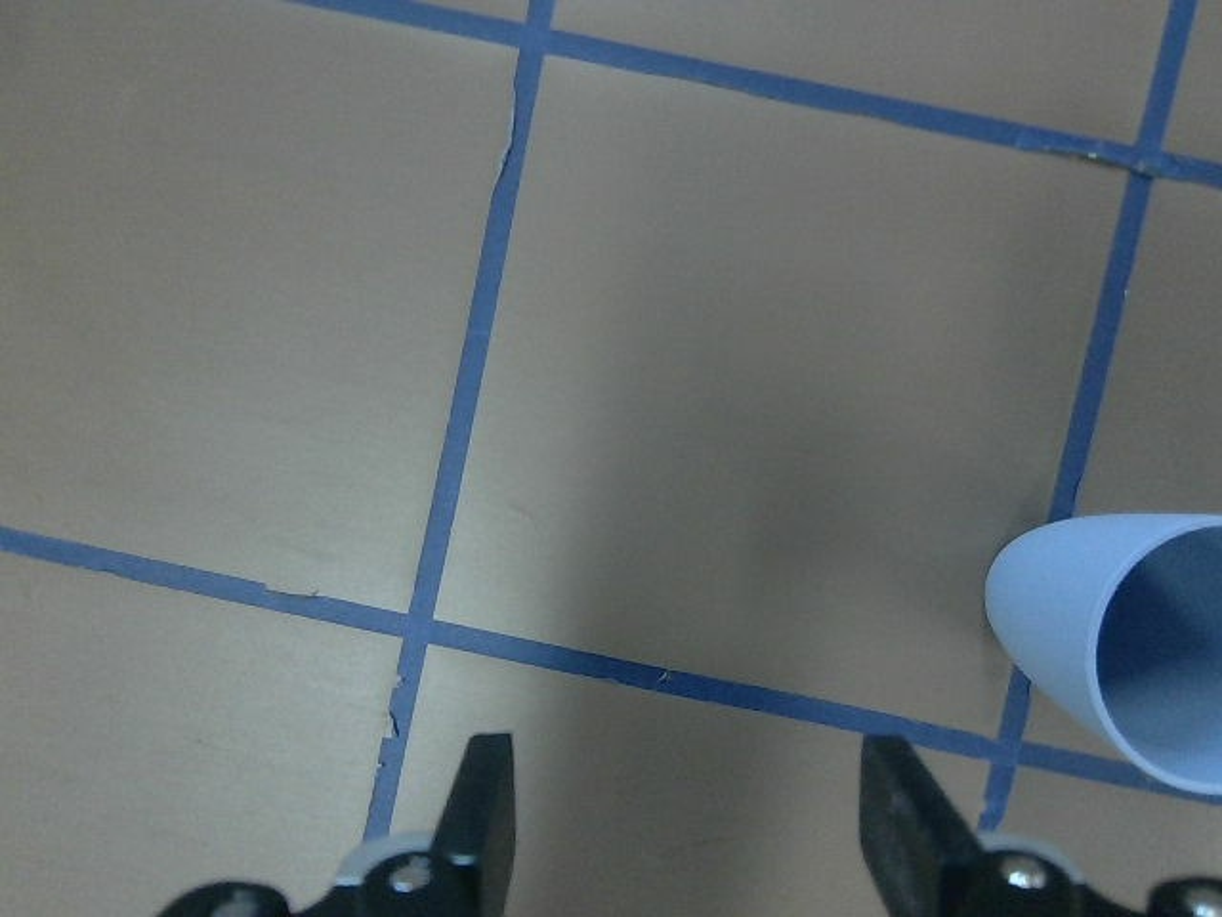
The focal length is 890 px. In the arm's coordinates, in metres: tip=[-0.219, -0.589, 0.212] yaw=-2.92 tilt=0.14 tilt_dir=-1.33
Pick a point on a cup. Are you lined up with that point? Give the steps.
Cup: pixel (1104, 602)
Going straight down, the gripper lands at: (653, 620)
Gap right in the image ≈ 0.125 m
Gap up in the image ≈ 0.018 m
Image right, in the arm's axes = (cos(yaw), sin(yaw)) = (cos(-2.92), sin(-2.92)) = (-0.976, -0.220)
Image up, in the arm's axes = (-sin(yaw), cos(yaw)) = (0.220, -0.976)
Move = gap right × image right + gap up × image up = 0.125 × (-0.976, -0.220) + 0.018 × (0.220, -0.976) = (-0.118, -0.045) m
New position = tip + move = (-0.219, -0.589) + (-0.118, -0.045) = (-0.337, -0.634) m
Distance to move = √((-0.118)² + (-0.045)²) = 0.126 m
Lined up (within 0.02 m)? 0.126 ≥ 0.02, so no
